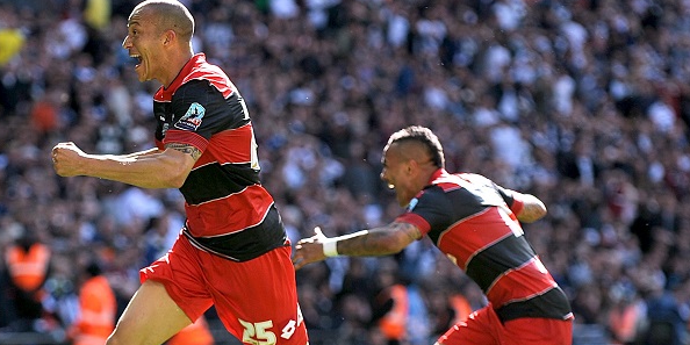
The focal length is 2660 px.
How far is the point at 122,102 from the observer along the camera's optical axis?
34.9 meters

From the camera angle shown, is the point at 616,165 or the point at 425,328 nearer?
the point at 425,328

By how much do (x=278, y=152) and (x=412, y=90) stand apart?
23.6ft

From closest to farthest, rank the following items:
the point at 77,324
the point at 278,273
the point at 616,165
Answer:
the point at 278,273, the point at 77,324, the point at 616,165

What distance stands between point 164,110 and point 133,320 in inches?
47.3

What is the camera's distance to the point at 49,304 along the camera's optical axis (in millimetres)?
28616

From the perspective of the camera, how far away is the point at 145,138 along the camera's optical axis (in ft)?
113

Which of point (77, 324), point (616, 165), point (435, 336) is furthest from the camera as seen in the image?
point (616, 165)

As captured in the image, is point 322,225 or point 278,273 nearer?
point 278,273

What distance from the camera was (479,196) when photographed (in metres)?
16.4

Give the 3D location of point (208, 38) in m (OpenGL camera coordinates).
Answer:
(-2.03, 1.98, -39.50)

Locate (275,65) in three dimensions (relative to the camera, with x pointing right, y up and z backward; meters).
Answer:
(-1.05, 1.62, -40.34)

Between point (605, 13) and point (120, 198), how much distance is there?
72.1 ft

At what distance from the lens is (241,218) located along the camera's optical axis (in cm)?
1529

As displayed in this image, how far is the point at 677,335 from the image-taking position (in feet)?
111

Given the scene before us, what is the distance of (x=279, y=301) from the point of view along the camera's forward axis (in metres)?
15.6

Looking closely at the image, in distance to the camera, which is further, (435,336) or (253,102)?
(253,102)

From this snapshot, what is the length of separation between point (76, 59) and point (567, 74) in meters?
16.0

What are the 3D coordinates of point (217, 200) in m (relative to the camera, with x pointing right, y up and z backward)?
(-0.72, -0.16, -15.17)

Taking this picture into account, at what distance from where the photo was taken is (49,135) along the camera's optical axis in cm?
3341

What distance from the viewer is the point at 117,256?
97.3 feet

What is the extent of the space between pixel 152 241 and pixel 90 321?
3.99 m

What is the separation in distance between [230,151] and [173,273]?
1.06 metres
